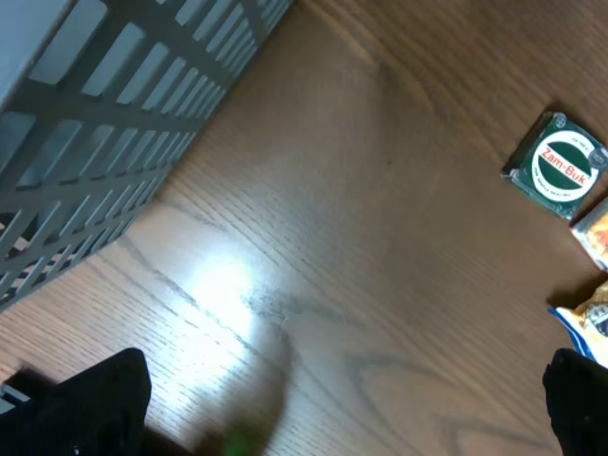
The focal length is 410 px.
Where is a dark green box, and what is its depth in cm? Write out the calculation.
Pixel: (556, 166)
Opposite edges: (532, 199), (582, 129)
Apparent size = √((582 − 532)² + (199 − 129)²) = 86 px
Actual size ≈ 6.7 cm
Distance from the camera = focal length × actual size / apparent size = 410 × 6.7 / 86 = 31.9 cm
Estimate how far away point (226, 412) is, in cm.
37.1
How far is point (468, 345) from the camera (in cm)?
37.1
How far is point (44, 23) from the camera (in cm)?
7.0
